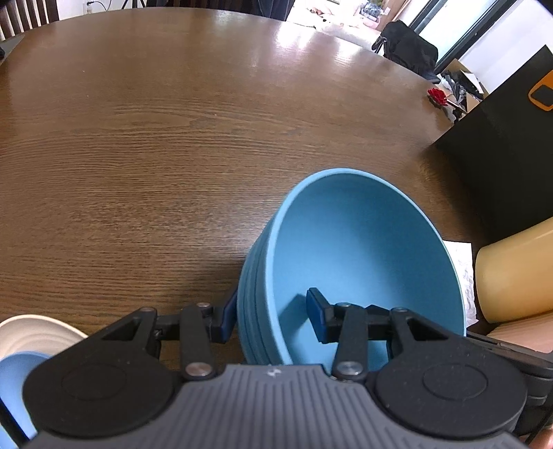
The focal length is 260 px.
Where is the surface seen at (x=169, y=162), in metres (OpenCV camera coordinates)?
(-0.102, -0.066, 0.228)

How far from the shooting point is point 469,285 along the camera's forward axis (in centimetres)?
30.5

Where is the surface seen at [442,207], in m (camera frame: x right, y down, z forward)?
(0.261, -0.036, 0.343)

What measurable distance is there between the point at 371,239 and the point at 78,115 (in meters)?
0.329

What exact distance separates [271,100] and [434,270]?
268mm

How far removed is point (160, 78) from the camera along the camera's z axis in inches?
10.29

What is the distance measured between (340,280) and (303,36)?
0.482 meters

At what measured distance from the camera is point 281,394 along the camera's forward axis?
5.3 cm

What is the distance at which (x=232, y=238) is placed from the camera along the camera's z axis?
0.224 meters

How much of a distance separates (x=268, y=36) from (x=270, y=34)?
1.3 centimetres

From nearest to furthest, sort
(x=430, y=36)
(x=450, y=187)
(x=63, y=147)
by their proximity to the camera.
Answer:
(x=63, y=147) → (x=450, y=187) → (x=430, y=36)

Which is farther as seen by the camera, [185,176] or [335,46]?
[335,46]

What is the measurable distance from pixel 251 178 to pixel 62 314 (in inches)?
8.61

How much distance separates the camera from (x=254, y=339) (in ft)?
0.320

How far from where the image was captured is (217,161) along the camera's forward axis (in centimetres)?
24.5

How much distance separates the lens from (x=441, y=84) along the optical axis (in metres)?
1.719

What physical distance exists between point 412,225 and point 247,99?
0.789 ft

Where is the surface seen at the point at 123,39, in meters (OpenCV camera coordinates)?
(-0.241, -0.303, 0.270)

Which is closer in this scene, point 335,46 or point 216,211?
point 216,211

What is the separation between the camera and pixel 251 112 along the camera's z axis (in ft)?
0.928

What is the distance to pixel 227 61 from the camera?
30.7 cm

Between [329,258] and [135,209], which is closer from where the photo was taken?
[329,258]

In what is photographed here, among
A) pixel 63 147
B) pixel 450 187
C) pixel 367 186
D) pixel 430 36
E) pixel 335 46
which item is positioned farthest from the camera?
pixel 430 36
